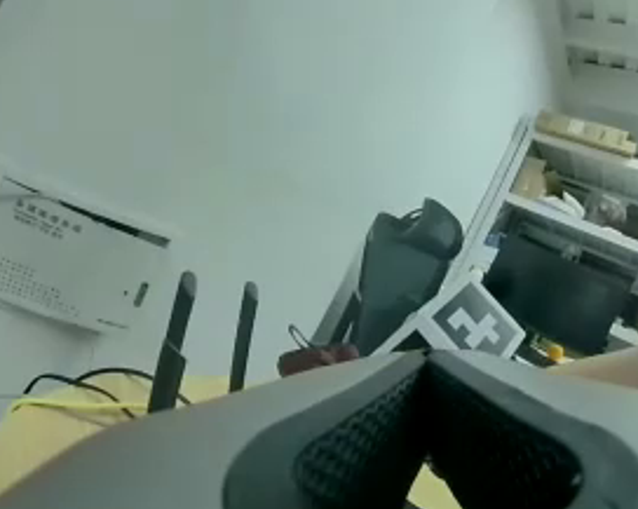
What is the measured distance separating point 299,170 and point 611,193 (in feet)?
7.191

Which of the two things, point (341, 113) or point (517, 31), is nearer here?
point (341, 113)

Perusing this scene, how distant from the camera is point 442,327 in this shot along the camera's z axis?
0.211 meters

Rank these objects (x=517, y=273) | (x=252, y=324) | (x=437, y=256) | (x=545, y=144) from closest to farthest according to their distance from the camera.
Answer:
(x=252, y=324), (x=437, y=256), (x=517, y=273), (x=545, y=144)

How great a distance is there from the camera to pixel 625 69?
173.6 cm

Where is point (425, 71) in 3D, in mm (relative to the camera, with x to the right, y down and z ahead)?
(265, -482, 820)

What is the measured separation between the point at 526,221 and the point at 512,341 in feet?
7.421

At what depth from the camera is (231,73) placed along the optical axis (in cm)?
57.2

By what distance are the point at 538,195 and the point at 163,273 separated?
185.4 centimetres

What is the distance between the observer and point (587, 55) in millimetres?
1864

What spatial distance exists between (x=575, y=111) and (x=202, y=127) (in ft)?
9.044

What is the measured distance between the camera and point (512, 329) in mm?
223

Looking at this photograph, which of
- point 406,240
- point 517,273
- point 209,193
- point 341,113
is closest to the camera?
point 209,193

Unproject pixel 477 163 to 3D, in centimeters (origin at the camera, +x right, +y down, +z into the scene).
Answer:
(79.6, -45.3, 163.3)

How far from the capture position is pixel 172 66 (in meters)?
0.515

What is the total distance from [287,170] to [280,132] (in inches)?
3.33

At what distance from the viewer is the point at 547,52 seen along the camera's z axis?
163.6cm

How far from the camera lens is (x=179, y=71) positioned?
525mm

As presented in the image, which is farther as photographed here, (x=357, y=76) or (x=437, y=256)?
(x=437, y=256)

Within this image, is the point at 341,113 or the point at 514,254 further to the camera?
the point at 514,254

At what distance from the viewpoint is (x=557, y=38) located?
1633mm

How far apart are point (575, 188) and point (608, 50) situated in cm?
100.9

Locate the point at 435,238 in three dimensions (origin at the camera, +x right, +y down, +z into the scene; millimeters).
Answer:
(386, -47, 1159)
